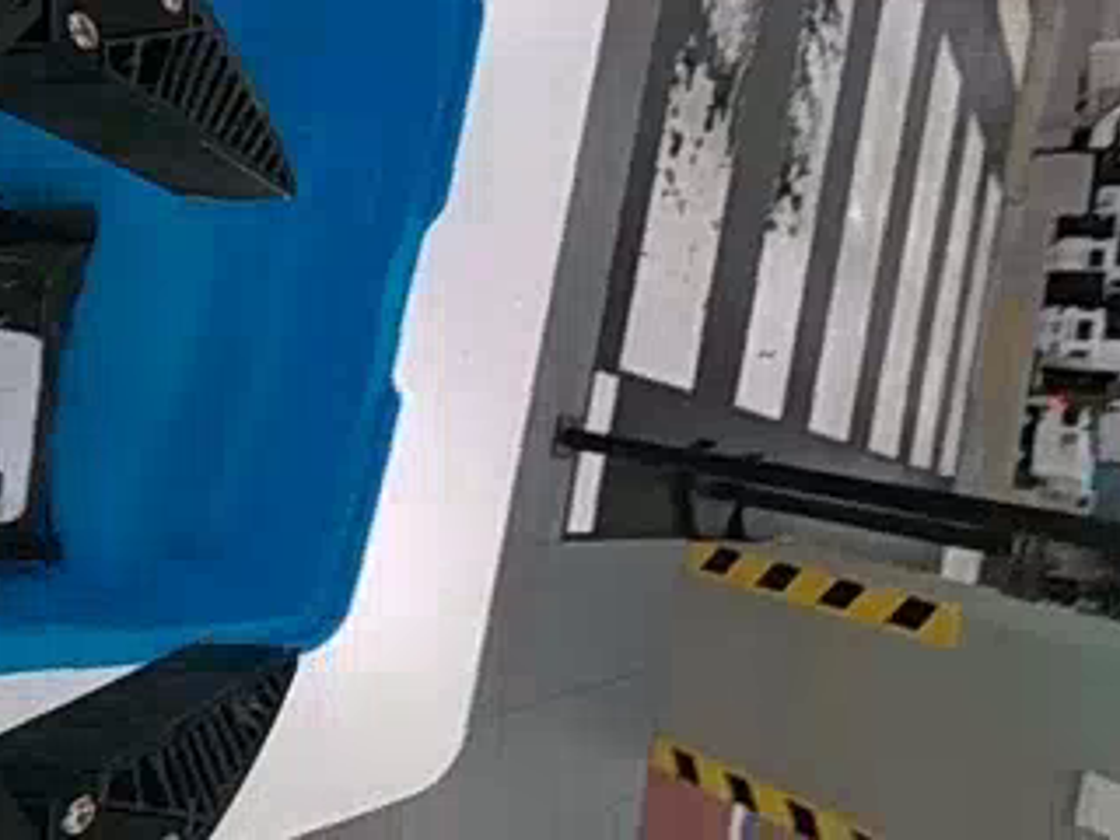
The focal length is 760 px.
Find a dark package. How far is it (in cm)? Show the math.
Pixel: (15, 253)
Opposite edges: (15, 211), (15, 561)
Apparent size = 561 - 211 = 350 px
True size ≈ 12.7 cm
Depth = focal length * true size / apparent size = 760 * 12.7 / 350 = 27.6 cm
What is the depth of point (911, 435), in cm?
427.3
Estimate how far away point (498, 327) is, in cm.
50.0
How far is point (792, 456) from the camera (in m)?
2.950
